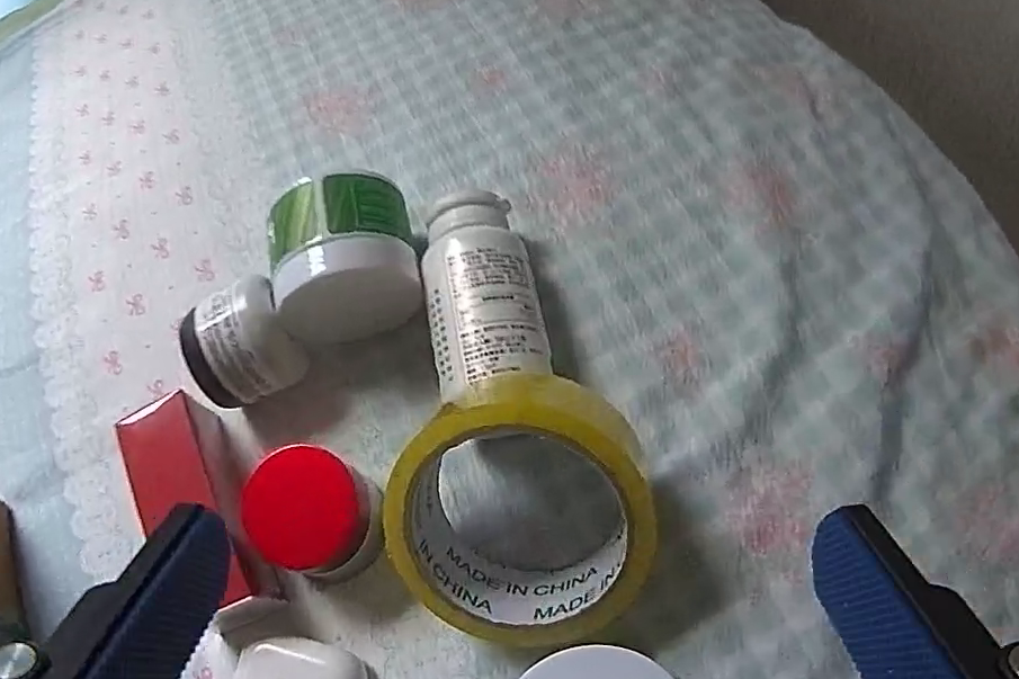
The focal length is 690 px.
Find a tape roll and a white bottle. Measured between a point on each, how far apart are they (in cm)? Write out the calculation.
Tape roll: at (488, 600), depth ≈ 25.2 cm
White bottle: at (488, 325), depth ≈ 28.4 cm
Offset in the image plane ≈ 10.6 cm
Depth offset = 28.4 - 25.2 = 3.2 cm
Total distance = √(offset in the image plane² + depth offset²) = √(10.6² + 3.2²) = 11.1 cm
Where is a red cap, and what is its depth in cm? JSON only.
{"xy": [305, 519], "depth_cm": 26.3}
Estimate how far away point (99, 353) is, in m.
0.35
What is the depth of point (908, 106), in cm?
51.0
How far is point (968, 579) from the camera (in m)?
0.23
